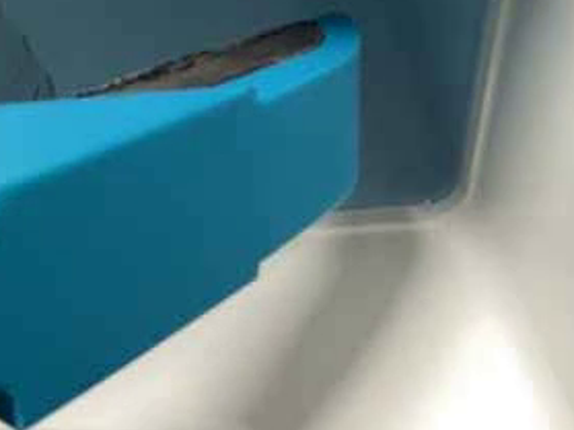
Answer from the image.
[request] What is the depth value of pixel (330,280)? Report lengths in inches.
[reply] roughly 8.1 inches
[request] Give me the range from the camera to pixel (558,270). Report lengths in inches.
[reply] roughly 6.5 inches
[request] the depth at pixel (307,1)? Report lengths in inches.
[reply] roughly 11.8 inches
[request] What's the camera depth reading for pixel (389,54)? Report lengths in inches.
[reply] roughly 10.4 inches
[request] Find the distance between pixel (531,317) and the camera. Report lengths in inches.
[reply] roughly 7.0 inches
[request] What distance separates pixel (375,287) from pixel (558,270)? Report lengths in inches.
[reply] roughly 2.0 inches
